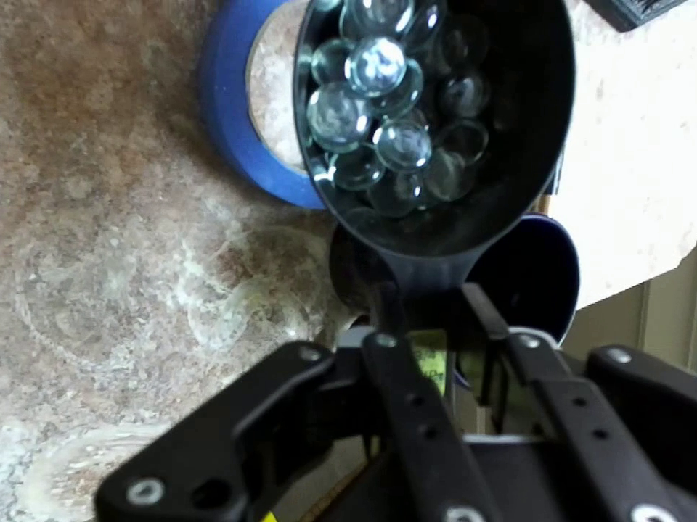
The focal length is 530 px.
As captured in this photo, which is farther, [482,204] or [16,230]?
[16,230]

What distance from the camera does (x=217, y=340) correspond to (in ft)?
0.881

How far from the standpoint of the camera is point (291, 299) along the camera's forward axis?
11.19 inches

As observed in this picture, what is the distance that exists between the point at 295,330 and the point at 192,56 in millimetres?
147

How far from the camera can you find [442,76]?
0.173m

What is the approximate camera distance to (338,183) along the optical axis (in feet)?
0.568

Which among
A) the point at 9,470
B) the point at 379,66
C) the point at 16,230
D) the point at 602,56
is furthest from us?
the point at 602,56

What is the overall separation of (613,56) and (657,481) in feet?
1.154

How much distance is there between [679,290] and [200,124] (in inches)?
24.60

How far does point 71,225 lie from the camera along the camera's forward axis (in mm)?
220

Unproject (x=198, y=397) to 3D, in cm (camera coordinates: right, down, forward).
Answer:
(-7.7, 7.1, 27.1)

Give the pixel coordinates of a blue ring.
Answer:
[229,109]

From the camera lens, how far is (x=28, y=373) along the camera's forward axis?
0.226 meters

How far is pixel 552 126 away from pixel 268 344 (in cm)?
18.0

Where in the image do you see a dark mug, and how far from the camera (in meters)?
[541, 262], 0.252 meters

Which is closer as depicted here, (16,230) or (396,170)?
(396,170)

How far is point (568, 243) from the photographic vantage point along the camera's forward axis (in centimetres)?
23.7

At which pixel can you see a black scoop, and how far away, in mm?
(432, 235), 173 mm

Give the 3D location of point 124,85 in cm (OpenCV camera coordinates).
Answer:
(-9.3, -7.3, 21.7)

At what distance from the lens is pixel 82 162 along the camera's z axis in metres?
0.216

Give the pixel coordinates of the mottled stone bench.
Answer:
(39, 246)
